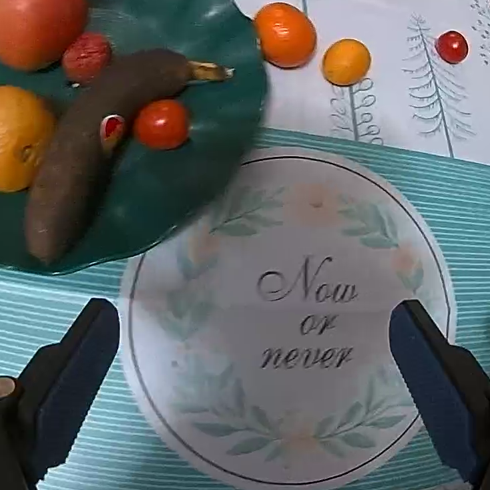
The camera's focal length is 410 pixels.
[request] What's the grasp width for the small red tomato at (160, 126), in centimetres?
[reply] 3.0 cm
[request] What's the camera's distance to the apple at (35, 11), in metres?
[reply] Roughly 0.193 m from the viewpoint.
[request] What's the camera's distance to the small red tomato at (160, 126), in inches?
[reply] About 8.4 in.
